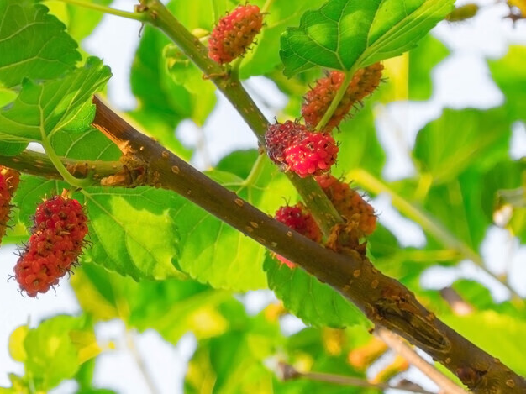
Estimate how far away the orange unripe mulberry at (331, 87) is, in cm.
80.4
